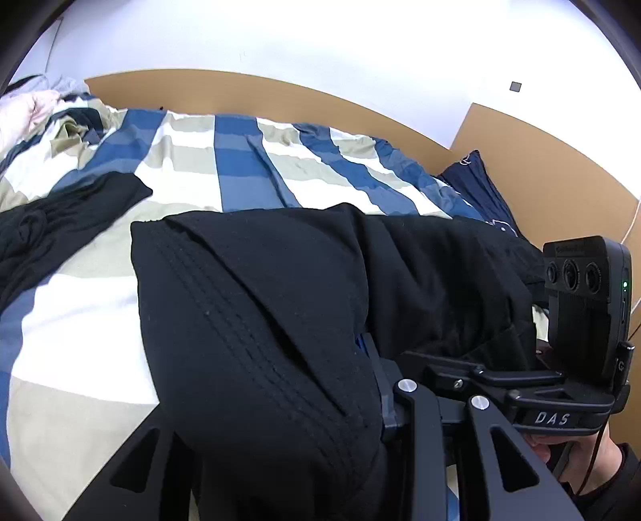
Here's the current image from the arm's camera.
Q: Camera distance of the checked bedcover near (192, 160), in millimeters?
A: around 412 millimeters
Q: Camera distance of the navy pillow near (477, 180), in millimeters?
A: around 888 millimeters
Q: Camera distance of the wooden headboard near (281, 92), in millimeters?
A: around 753 millimeters
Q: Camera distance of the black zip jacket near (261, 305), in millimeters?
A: around 71 millimeters
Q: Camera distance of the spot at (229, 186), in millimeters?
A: around 381 millimeters
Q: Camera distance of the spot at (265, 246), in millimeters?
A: around 88 millimeters
